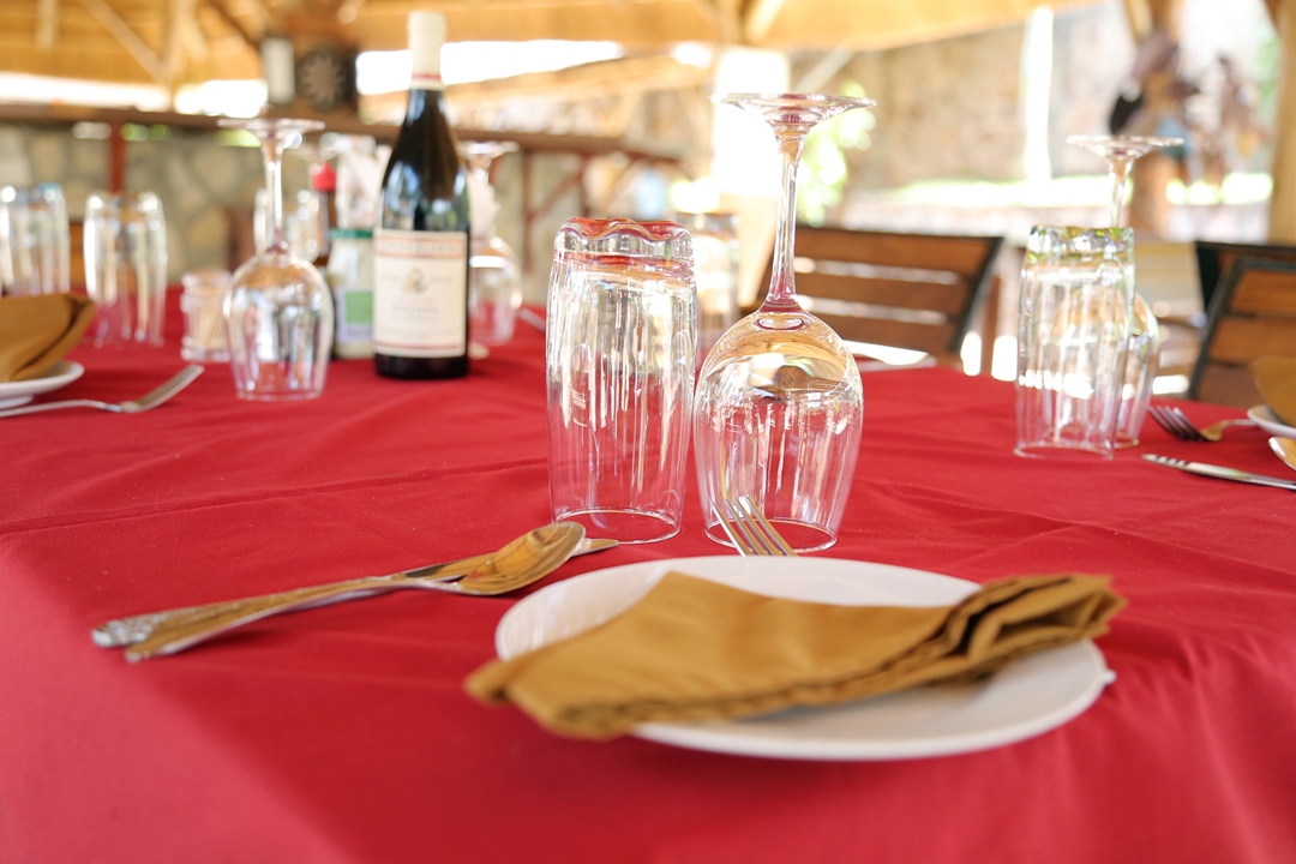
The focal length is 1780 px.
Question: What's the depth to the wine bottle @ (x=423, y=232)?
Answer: ~116.7 centimeters.

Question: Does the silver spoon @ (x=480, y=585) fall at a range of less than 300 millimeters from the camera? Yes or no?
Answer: No.

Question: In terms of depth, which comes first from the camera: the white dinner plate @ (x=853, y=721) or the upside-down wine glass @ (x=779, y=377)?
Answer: The white dinner plate.

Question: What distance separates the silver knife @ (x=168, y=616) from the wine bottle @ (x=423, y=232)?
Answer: ~57.5 centimeters.

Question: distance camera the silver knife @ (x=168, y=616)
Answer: ~62.7 centimeters.

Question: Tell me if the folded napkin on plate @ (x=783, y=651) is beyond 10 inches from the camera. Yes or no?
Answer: Yes.

